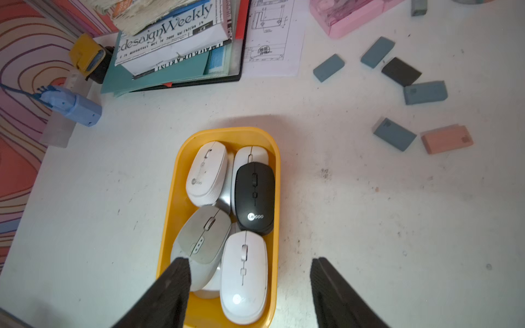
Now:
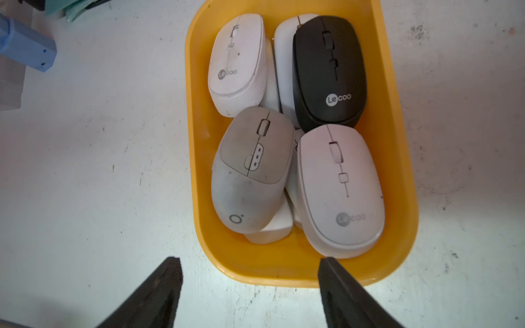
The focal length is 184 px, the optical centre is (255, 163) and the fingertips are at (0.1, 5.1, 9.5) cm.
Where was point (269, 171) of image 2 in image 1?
[204, 255]
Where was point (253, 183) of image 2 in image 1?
[193, 262]
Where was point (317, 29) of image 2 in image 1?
[250, 170]
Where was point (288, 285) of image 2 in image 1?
out of view
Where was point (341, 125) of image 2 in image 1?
[254, 233]
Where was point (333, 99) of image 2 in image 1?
[251, 216]
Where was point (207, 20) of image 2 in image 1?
[193, 143]
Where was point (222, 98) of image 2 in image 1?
[191, 196]
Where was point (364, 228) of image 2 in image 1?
[249, 307]
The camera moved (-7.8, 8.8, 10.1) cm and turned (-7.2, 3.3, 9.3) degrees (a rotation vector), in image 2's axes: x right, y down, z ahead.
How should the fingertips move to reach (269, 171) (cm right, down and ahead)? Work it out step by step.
In image 1: (204, 255)
Lens distortion: small, but non-square pixels can throw off triangulation
Depth ≈ 15.5 cm
Right of the camera = (x - centre x) · depth / focal length = (269 - 255) · 15.5 / 184 = 1.2 cm
Down from the camera = (y - centre y) · depth / focal length = (171 - 163) · 15.5 / 184 = 0.7 cm
Offset = (right, down, depth) - fingertips = (1.2, 0.7, 15.5) - (0.1, 5.1, 9.5) = (1.1, -4.4, 6.0) cm
Is that point where the fingertips would close? no
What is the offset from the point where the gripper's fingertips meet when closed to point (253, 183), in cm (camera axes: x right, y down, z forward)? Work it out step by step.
In image 1: (193, 262)
Lens distortion: small, but non-square pixels can throw off triangulation
Depth ≈ 15.2 cm
Right of the camera ≈ -0.2 cm
Down from the camera ≈ 1.5 cm
Offset = (right, down, depth) - fingertips = (-0.2, 1.5, 15.2) - (0.1, 5.1, 9.5) = (-0.3, -3.6, 5.7) cm
Is that point where the fingertips would close? no
